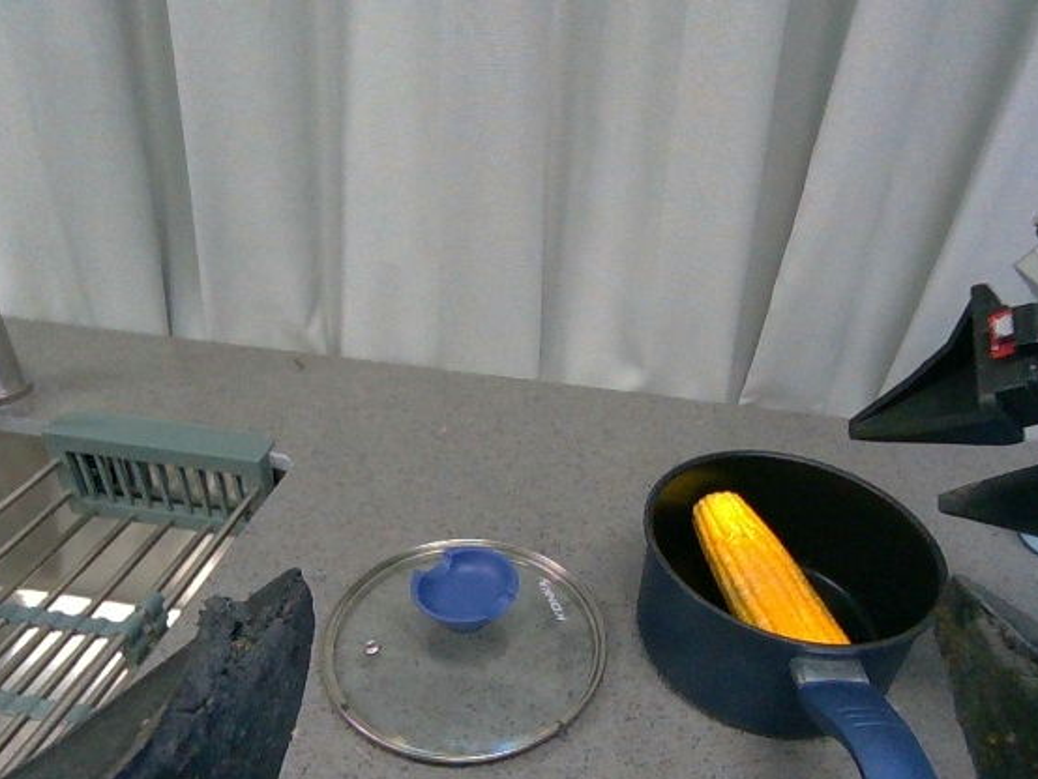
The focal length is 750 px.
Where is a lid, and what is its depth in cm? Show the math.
Pixel: (461, 650)
Opposite edges: (463, 540), (463, 764)
Size in pixels = 764 - 540 = 224 px
True size ~ 12.7 cm
Distance = focal length * true size / size in pixels = 750 * 12.7 / 224 = 42.5 cm
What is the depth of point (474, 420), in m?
0.68
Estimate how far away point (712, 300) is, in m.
0.67
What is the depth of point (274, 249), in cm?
70.9
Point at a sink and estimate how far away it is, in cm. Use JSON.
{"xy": [64, 600], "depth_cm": 58.5}
